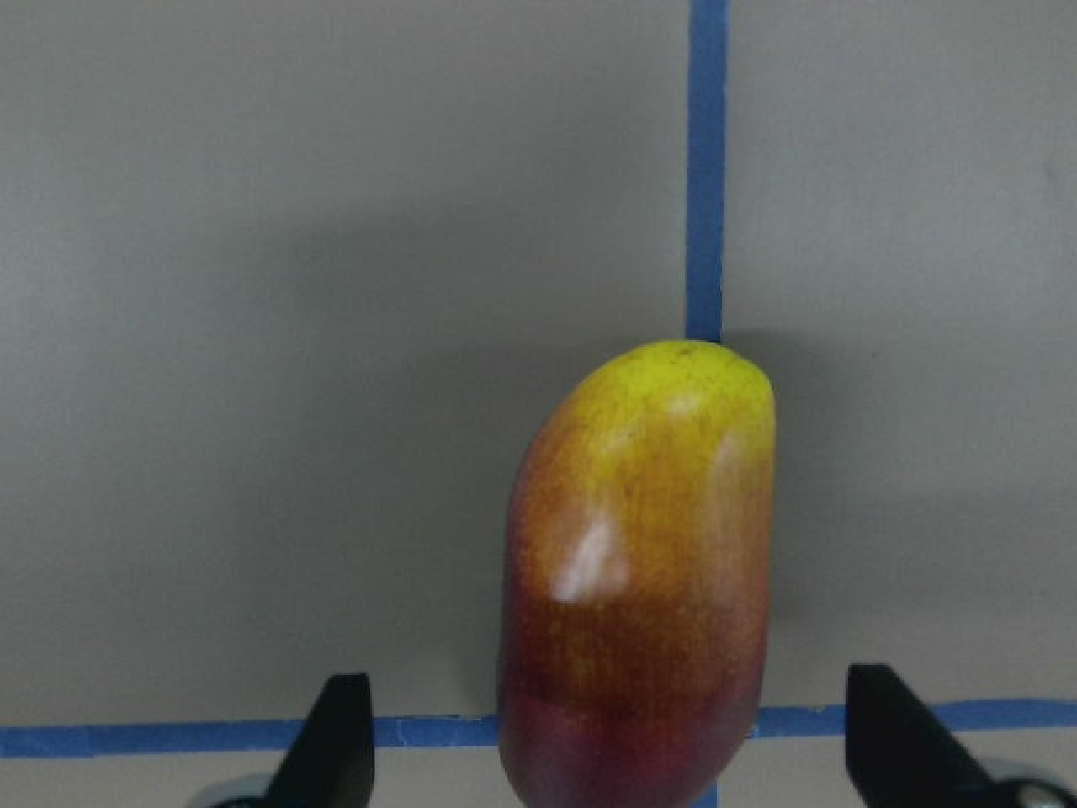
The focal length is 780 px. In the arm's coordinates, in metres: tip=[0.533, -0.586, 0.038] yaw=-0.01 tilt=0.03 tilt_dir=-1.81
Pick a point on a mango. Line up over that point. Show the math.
Mango: at (636, 531)
Spot straight below the gripper: (601, 669)
Gap right in the image ≈ 0.008 m
Gap up in the image ≈ 0.031 m
Image right, in the arm's axes = (cos(yaw), sin(yaw)) = (cos(-0.01), sin(-0.01)) = (1.000, -0.010)
Image up, in the arm's axes = (-sin(yaw), cos(yaw)) = (0.010, 1.000)
Move = gap right × image right + gap up × image up = 0.008 × (1.000, -0.010) + 0.031 × (0.010, 1.000) = (0.008, 0.031) m
Goal = tip + move = (0.533, -0.586) + (0.008, 0.031) = (0.541, -0.555) m
Length of the move = √(0.008² + 0.031²) = 0.032 m
Lined up before the move (within 0.02 m)? 0.032 ≥ 0.02, so no
